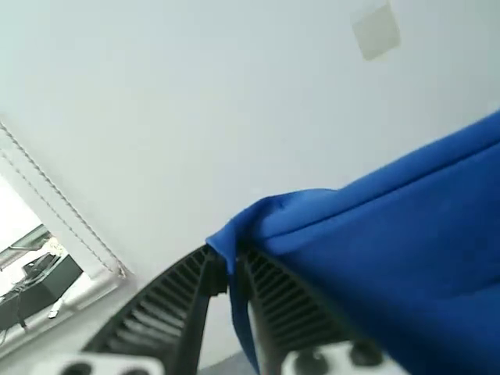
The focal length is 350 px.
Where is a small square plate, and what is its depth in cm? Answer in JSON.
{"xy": [376, 30], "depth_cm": 54.6}
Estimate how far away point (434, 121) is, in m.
0.588
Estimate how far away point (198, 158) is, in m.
0.609
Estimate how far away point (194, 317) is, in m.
0.095
